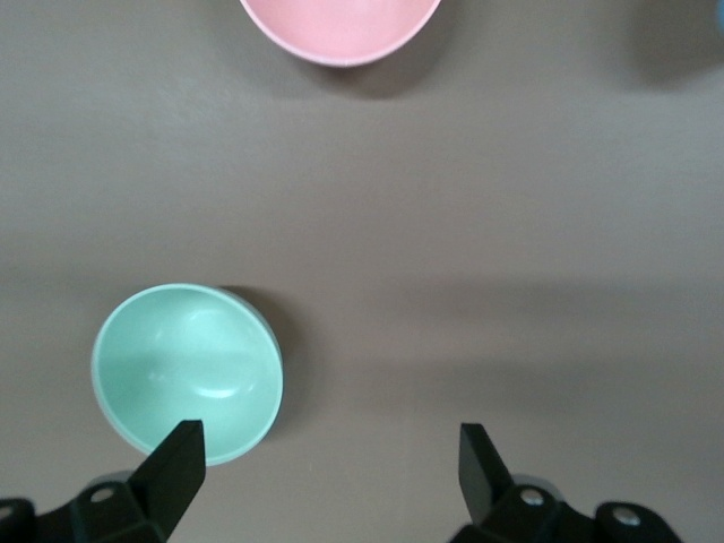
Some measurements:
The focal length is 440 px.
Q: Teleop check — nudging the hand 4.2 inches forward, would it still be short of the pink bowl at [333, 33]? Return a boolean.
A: true
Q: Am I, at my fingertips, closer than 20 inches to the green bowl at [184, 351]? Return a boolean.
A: true
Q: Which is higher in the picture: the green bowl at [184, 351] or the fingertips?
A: the green bowl at [184, 351]
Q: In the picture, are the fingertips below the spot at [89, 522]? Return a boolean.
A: false
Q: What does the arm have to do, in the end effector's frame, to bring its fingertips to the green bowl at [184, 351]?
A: 5.3 inches to the left, 1.0 inches down, 7.5 inches forward
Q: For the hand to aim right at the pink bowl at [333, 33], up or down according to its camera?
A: up
